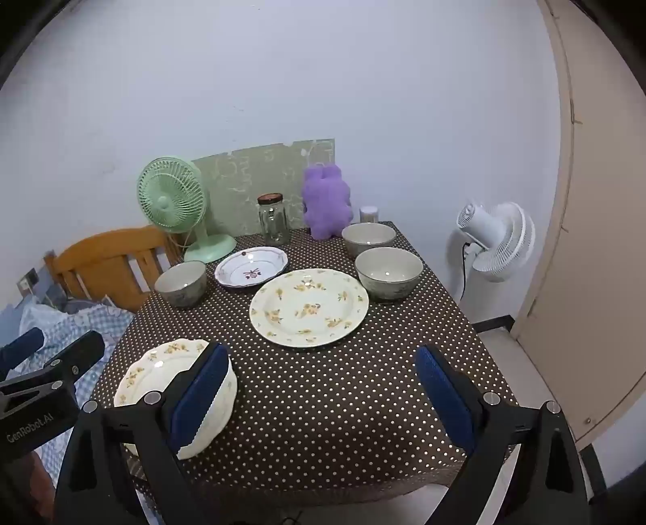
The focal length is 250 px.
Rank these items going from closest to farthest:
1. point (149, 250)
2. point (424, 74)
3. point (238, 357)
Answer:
point (238, 357) → point (424, 74) → point (149, 250)

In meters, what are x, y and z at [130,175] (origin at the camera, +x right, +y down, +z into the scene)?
(-0.665, -0.353, 0.625)

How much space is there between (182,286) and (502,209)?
37.94 inches

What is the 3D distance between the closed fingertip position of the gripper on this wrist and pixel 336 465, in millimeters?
199

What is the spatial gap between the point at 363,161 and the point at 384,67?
1.069ft

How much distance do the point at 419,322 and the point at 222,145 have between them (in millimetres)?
706

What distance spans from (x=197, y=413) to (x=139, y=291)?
1078 millimetres

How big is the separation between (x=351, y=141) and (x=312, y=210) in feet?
0.821

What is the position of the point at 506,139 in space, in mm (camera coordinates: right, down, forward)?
(709, -521, 645)

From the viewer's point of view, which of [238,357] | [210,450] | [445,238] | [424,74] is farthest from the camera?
[445,238]

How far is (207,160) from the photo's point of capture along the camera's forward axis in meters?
0.656

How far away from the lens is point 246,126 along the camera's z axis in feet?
2.017

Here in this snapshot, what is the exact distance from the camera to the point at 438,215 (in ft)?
2.653

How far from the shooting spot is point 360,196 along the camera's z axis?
76.2 cm

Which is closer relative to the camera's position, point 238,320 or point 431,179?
point 238,320

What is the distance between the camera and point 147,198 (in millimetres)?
498

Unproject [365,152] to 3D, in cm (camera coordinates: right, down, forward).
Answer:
(13.8, -37.7, 68.7)

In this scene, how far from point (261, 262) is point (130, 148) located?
2.097 ft

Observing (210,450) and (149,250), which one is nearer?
(210,450)

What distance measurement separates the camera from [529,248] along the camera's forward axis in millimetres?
548

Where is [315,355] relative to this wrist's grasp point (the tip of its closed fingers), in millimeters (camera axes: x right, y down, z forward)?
(-10, 83, 236)

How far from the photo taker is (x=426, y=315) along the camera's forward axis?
1.356ft

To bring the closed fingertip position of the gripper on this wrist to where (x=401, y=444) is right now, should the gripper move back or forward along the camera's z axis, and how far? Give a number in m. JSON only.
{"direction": "forward", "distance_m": 0.103}

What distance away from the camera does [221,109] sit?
0.574 metres

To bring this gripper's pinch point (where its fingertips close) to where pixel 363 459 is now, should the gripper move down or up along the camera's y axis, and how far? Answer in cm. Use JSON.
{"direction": "down", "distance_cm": 17.1}

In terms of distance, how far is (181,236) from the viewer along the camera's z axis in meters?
0.757

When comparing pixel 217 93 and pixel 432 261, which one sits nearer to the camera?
pixel 217 93
